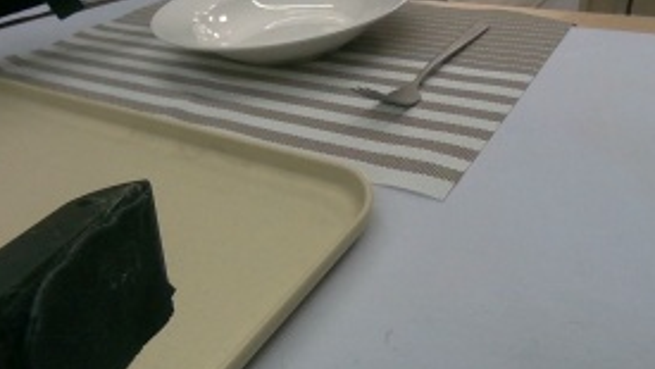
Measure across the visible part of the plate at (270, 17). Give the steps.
Actual span ≈ 19.1 cm
Edges: (154, 31), (405, 0)
Span in the image = √((405 − 154)² + (31 − 0)²) = 253 px
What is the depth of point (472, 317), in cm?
19.2
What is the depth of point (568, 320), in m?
0.187
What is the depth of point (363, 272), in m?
0.217
